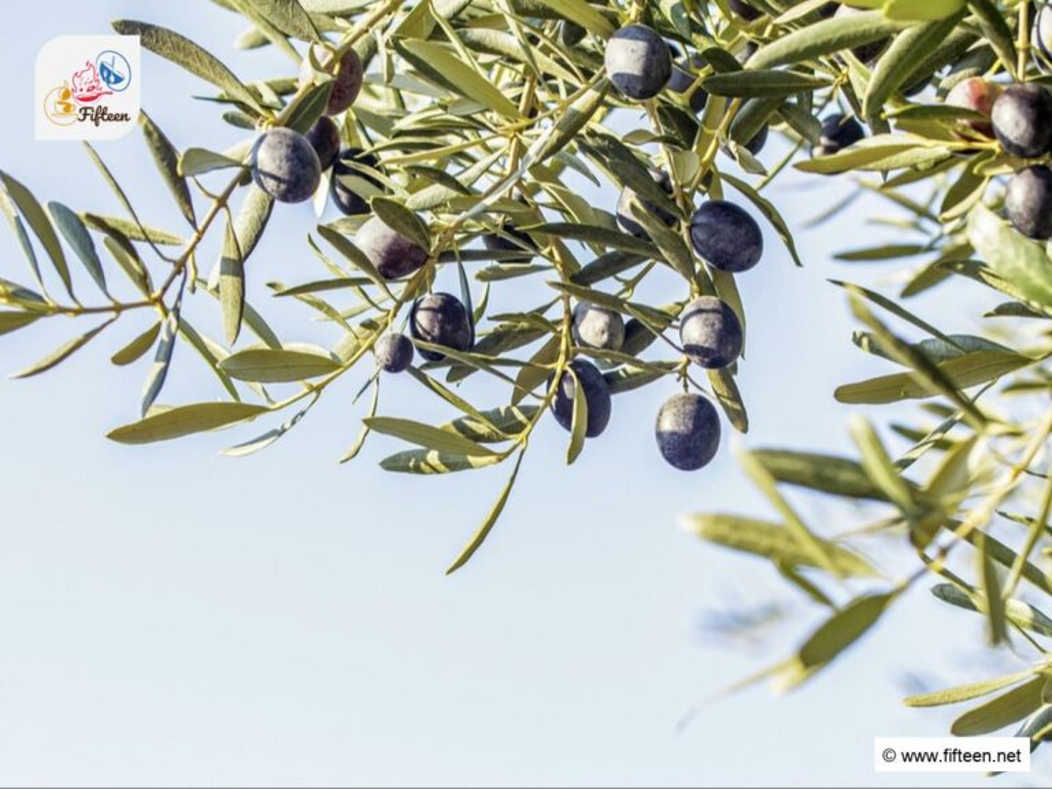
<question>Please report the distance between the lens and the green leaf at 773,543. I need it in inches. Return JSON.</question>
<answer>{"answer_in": 23.3}</answer>
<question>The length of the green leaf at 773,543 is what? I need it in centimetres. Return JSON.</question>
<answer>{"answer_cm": 5.2}</answer>
